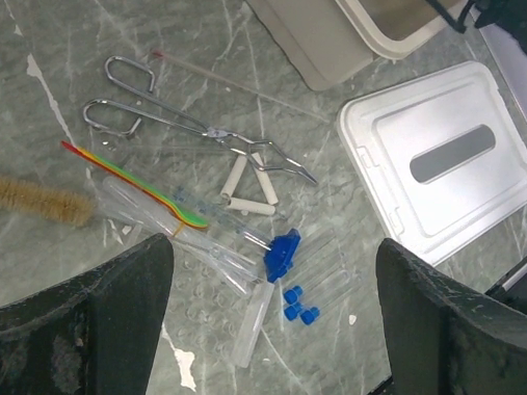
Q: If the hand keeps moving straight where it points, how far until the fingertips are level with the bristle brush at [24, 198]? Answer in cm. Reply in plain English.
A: For the fingertips to be even with the bristle brush at [24, 198], the arm must advance 13.3 centimetres.
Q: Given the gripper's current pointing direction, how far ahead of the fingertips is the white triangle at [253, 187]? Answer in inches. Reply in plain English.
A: Ignoring sideways offset, the white triangle at [253, 187] is ahead of the fingertips along the gripper's axis by 8.2 inches.
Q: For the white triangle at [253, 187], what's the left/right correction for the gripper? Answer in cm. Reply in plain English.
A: Centering the tool tip on the white triangle at [253, 187] calls for a sideways translation of 3.5 centimetres left.
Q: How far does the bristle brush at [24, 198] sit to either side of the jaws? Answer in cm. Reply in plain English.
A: The side offset from the fingertips to the bristle brush at [24, 198] works out to 20.5 centimetres left.
